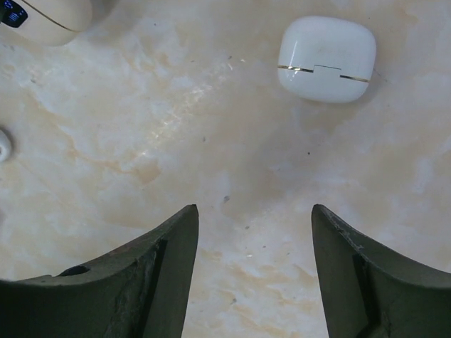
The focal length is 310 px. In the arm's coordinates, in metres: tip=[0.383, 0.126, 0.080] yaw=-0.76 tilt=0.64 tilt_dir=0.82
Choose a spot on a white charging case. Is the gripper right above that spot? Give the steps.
White charging case: pixel (329, 45)
Spot straight below the gripper: (256, 178)
Gap right in the image ~ 0.040 m
Gap up in the image ~ 0.082 m
Image right, in the arm's axes = (cos(yaw), sin(yaw)) = (cos(-0.76), sin(-0.76)) = (0.725, -0.689)
Image up, in the arm's axes = (-sin(yaw), cos(yaw)) = (0.689, 0.725)
Move = gap right * image right + gap up * image up = 0.040 * (0.725, -0.689) + 0.082 * (0.689, 0.725) = (0.085, 0.032) m
Target = tip + move = (0.383, 0.126) + (0.085, 0.032) = (0.468, 0.158) m
Length of the move = sqrt(0.085**2 + 0.032**2) = 0.091 m
Lined up (within 0.02 m)? 0.091 >= 0.02, so no
